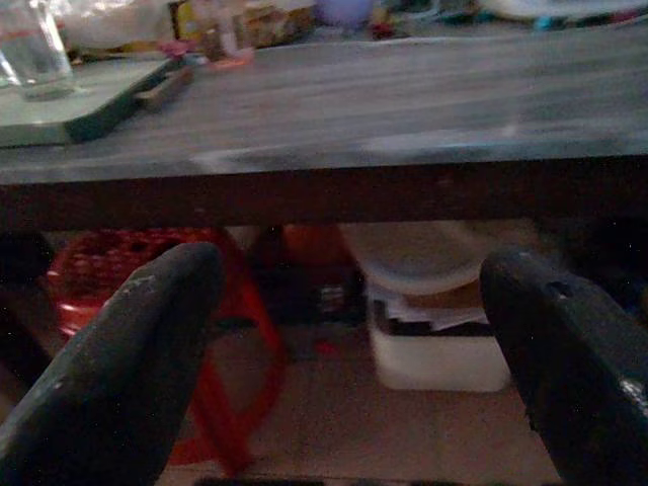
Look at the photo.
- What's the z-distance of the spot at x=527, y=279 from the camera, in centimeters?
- 8.4 cm
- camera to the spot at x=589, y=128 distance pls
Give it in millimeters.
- 331 mm
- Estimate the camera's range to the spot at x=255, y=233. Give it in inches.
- 37.8 in
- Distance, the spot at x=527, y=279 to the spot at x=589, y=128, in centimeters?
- 31.5 cm
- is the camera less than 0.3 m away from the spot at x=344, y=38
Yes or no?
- No
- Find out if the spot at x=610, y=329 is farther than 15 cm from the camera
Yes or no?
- No
